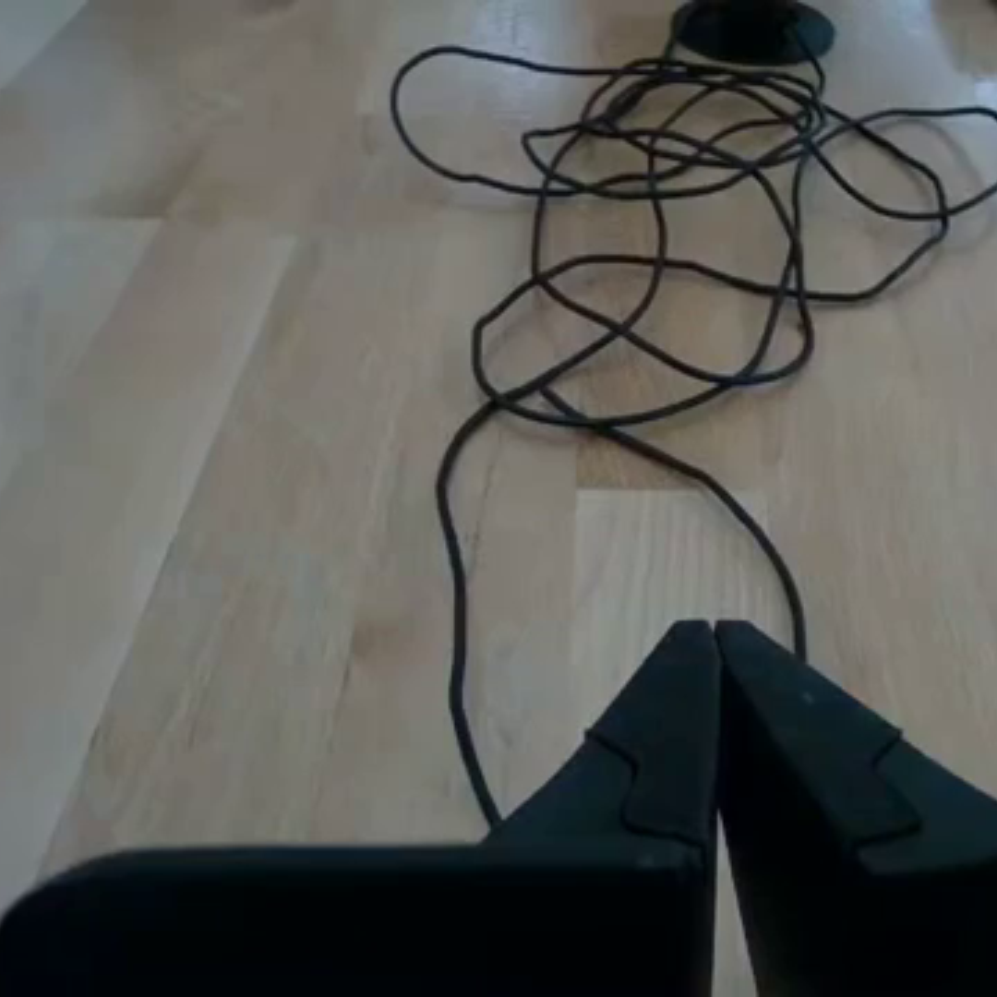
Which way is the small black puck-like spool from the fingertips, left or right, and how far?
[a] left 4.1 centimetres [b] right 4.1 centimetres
[b] right 4.1 centimetres
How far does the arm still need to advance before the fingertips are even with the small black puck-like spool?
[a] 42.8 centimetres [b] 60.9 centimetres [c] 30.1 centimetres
[c] 30.1 centimetres
